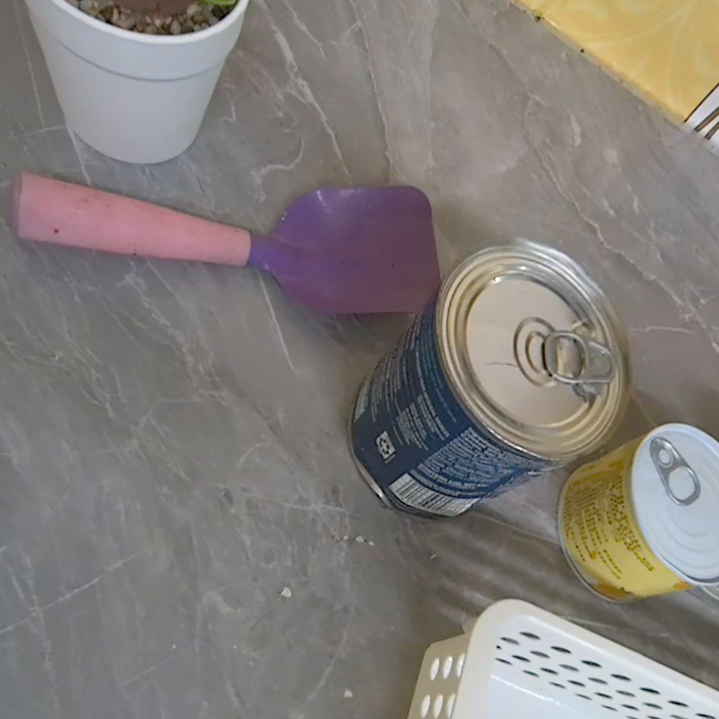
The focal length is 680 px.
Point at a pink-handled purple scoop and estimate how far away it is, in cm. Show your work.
Pixel: (347, 249)
Edges: (25, 238), (436, 252)
Size in the image = √((436 - 25)² + (252 - 238)²) = 411 px
True size ≈ 19.5 cm
Distance from the camera = focal length · true size / size in the image = 680 · 19.5 / 411 = 32.3 cm
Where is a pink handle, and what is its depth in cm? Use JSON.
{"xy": [63, 212], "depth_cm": 28.5}
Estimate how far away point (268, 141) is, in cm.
37.4
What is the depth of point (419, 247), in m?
0.37
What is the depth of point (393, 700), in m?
0.31
